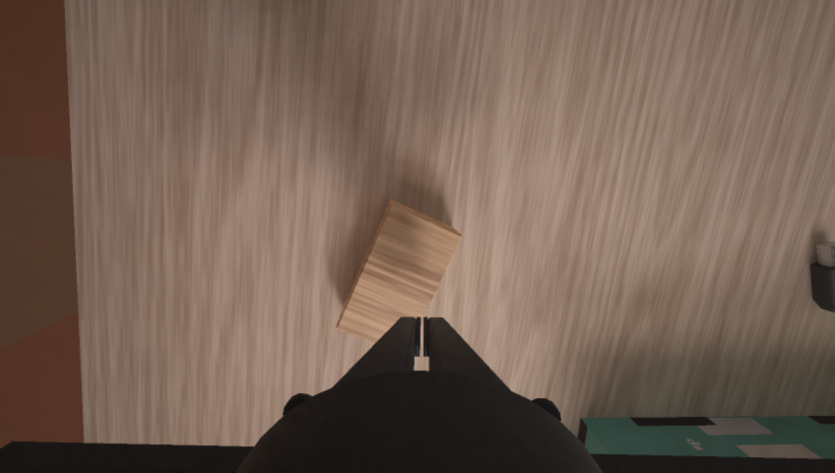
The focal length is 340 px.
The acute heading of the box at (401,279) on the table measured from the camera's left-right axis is 65 deg.
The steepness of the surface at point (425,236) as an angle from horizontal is 0 deg.
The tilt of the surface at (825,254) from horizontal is 88 deg.
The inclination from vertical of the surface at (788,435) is 0 deg.
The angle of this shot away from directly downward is 11 deg.
